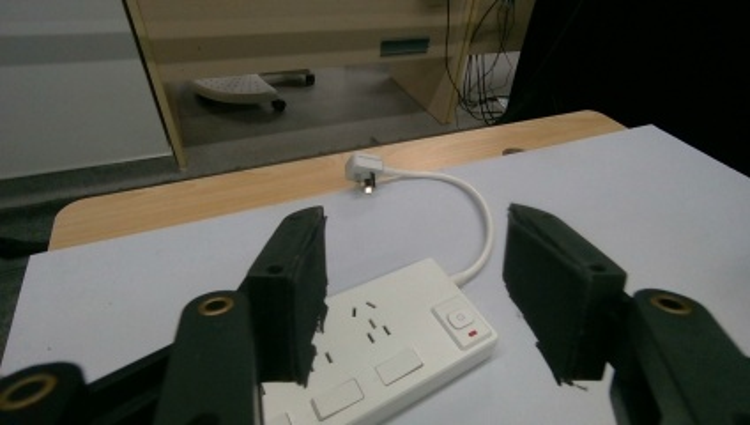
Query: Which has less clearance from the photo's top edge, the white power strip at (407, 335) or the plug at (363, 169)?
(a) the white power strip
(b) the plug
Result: b
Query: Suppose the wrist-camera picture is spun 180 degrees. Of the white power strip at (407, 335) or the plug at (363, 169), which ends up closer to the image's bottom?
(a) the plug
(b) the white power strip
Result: a
